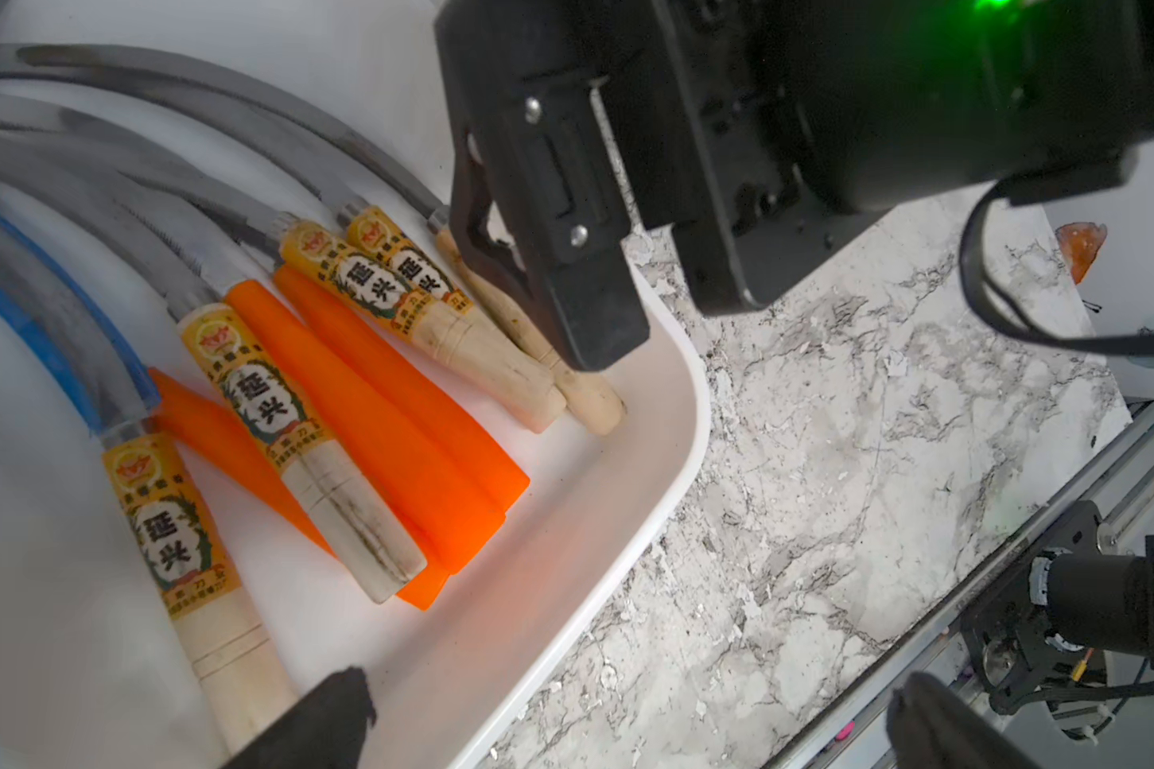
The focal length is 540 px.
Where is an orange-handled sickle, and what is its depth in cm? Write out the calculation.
Location: (430, 493)
Opposite edges: (237, 285), (479, 548)
Apparent size = sqrt((479 - 237)^2 + (548 - 285)^2) = 357 px
Actual size: about 14.6 cm
Distance from the camera = focal length * actual size / apparent size = 540 * 14.6 / 357 = 22.1 cm
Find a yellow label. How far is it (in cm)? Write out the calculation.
Location: (165, 510)
Opposite edges: (132, 439), (207, 603)
Apparent size = sqrt((207 - 132)^2 + (603 - 439)^2) = 180 px
Actual size: about 6.3 cm
Distance from the camera = focal length * actual size / apparent size = 540 * 6.3 / 180 = 18.9 cm
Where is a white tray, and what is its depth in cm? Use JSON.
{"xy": [1, 586], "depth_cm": 19.3}
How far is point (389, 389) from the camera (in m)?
0.24
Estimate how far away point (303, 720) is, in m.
0.08
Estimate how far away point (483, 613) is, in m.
0.24
